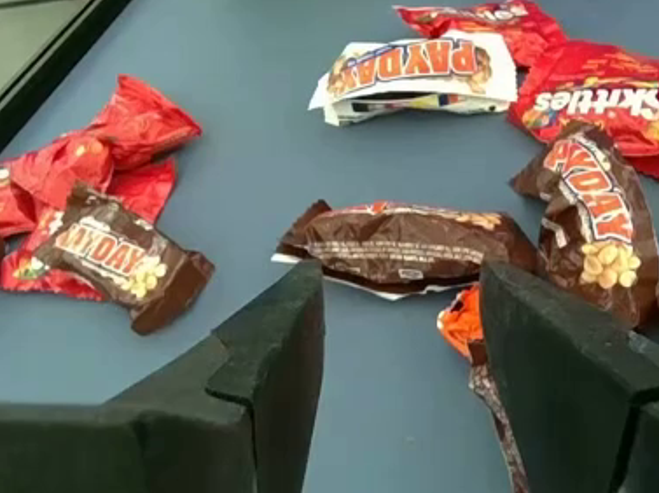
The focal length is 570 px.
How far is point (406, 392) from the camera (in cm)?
19.0
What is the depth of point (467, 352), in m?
0.181
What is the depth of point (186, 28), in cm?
41.0
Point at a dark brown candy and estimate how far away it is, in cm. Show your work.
Position in the image: (600, 250)
Edge pixels: (540, 247), (647, 209)
Apparent size = √((647 − 540)² + (247 − 209)²) = 114 px
Actual size ≈ 3.6 cm
Depth = focal length × actual size ÷ apparent size = 570 × 3.6 ÷ 114 = 18.0 cm
